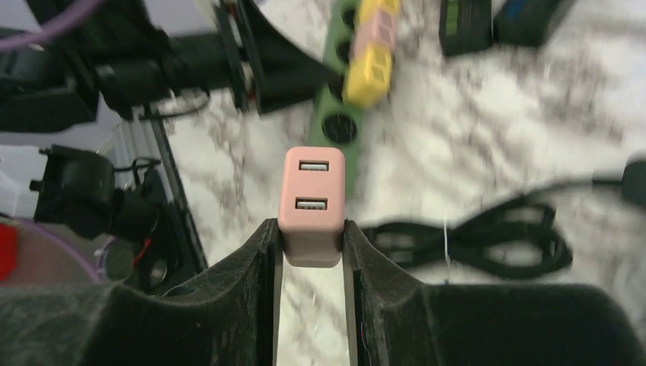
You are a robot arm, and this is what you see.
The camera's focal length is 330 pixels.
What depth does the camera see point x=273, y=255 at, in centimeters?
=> 12.3 centimeters
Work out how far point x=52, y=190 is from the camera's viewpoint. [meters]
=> 0.340 meters
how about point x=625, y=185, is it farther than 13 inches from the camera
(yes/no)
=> no
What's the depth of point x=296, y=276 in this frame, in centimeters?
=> 33.4 centimeters
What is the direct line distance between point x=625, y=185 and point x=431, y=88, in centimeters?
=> 18.5 centimeters
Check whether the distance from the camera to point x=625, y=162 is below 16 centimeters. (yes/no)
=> no
